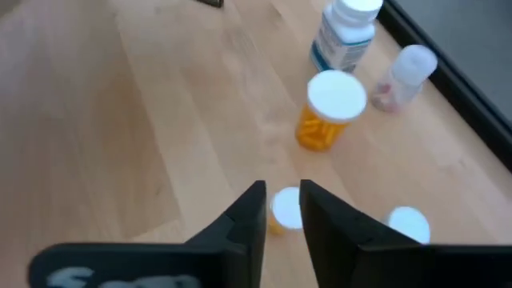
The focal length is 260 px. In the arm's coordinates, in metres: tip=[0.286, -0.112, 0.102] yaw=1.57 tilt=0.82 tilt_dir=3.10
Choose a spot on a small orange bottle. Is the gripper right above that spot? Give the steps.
Small orange bottle: pixel (285, 211)
Where the gripper would land: (270, 214)
Gap right in the image ≈ 0.009 m
Gap up in the image ≈ 0.001 m
Image right, in the arm's axes = (cos(yaw), sin(yaw)) = (cos(1.57), sin(1.57)) = (0.001, 1.000)
Image up, in the arm's axes = (-sin(yaw), cos(yaw)) = (-1.000, 0.001)
Move = gap right × image right + gap up × image up = 0.009 × (0.001, 1.000) + 0.001 × (-1.000, 0.001) = (-0.001, 0.009) m
Target = tip + move = (0.286, -0.112) + (-0.001, 0.009) = (0.285, -0.103) m
Length of the move = √((-0.001)² + 0.009²) = 0.009 m
Lined up (within 0.02 m)? 0.009 < 0.02, so yes
